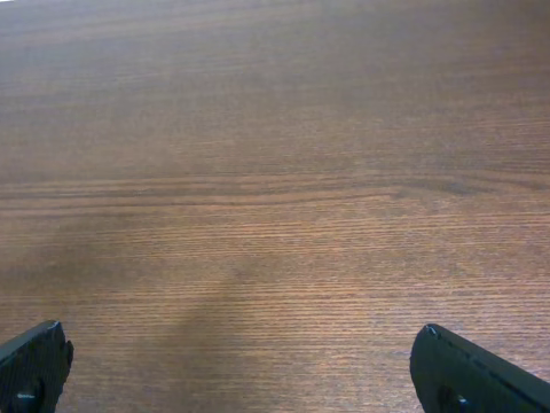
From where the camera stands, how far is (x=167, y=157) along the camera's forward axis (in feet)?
0.981

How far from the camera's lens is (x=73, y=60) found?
1.319 feet

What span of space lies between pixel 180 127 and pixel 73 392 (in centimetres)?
21.6

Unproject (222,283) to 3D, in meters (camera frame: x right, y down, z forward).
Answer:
(-0.033, 0.048, 0.229)

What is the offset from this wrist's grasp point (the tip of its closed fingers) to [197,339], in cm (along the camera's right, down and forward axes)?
(-3.5, 4.1, 11.4)

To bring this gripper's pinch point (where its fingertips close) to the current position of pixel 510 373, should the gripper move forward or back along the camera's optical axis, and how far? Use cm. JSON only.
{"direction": "back", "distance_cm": 2.4}

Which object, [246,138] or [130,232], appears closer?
[130,232]

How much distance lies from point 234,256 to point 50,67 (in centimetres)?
33.4

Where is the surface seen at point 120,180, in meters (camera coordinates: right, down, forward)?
(-0.123, -0.020, 0.285)

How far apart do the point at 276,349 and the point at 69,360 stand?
12.8cm

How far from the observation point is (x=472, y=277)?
229 millimetres

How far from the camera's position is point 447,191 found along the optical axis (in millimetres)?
269

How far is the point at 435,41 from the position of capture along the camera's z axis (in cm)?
38.8

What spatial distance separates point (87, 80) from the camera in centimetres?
37.4

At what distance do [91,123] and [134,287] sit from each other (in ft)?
0.603

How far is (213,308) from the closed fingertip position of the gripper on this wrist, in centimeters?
13.0

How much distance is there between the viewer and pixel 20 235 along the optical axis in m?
0.254

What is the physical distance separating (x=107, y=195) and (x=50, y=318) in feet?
0.322

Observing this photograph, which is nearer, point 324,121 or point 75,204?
point 75,204

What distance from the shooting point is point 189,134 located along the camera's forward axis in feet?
1.034

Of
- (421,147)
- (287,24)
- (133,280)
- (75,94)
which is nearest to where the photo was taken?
(133,280)

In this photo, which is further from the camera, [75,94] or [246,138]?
[75,94]

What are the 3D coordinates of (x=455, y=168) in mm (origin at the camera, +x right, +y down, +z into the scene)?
(130, -28, 283)

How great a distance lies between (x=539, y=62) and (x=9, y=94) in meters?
0.520

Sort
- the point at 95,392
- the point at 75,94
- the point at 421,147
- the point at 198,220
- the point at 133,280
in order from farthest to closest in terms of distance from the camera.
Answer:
the point at 75,94 > the point at 421,147 > the point at 198,220 > the point at 133,280 > the point at 95,392

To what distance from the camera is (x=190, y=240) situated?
24.9 centimetres

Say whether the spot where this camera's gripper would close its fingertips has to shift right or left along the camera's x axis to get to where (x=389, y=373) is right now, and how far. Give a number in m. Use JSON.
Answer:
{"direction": "right", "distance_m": 0.067}
